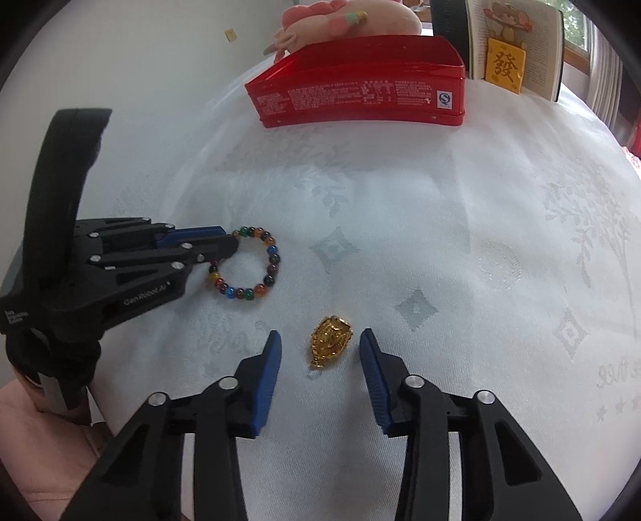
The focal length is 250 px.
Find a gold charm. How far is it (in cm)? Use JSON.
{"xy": [330, 339], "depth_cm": 12.6}
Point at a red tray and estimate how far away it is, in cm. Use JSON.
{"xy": [401, 78], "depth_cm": 17.0}
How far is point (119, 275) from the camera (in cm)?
9.1
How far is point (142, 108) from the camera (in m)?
0.596
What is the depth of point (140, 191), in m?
0.334
